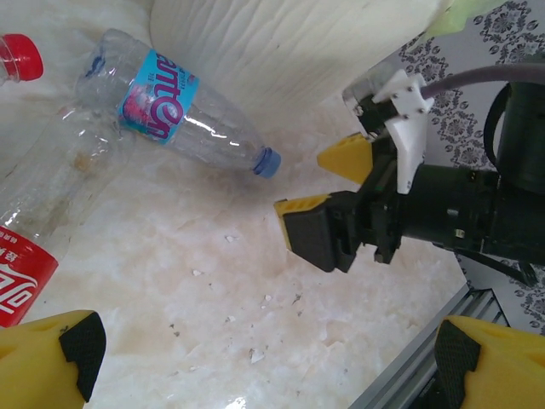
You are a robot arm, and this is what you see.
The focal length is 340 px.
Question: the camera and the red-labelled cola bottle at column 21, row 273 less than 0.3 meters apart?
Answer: yes

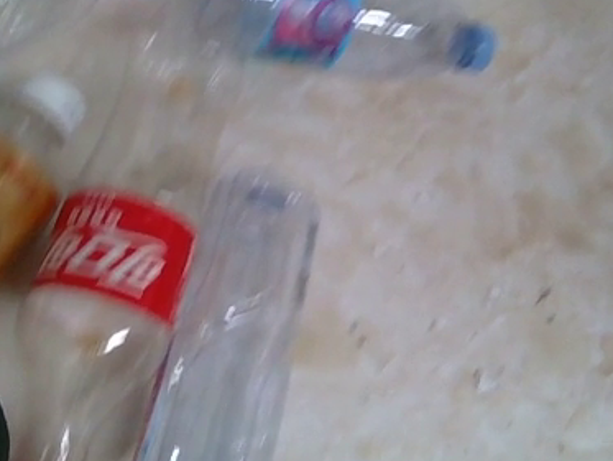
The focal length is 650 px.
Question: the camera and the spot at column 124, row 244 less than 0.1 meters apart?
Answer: no

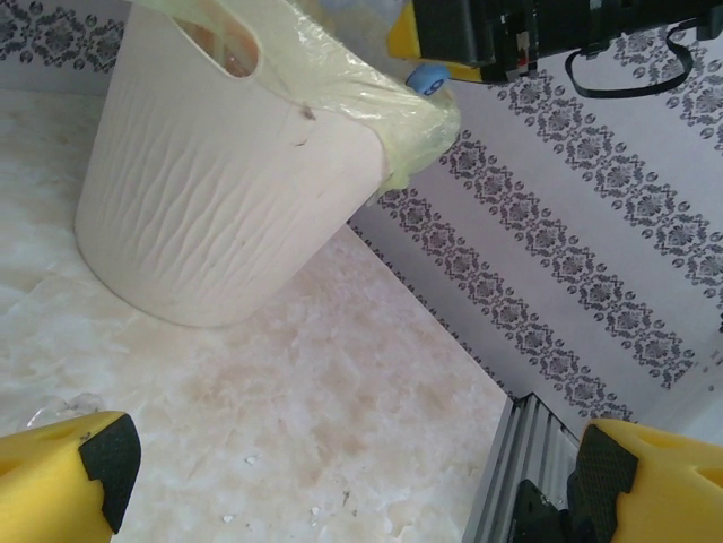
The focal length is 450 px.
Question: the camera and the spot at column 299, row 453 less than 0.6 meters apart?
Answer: yes

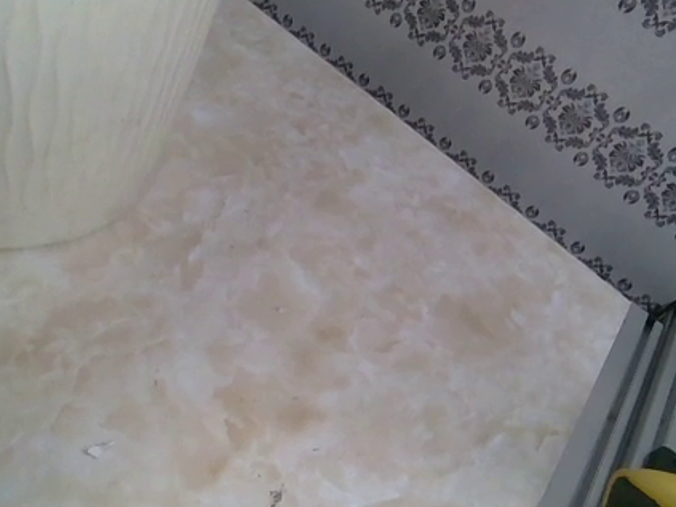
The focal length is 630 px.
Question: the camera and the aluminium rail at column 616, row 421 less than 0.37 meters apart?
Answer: no

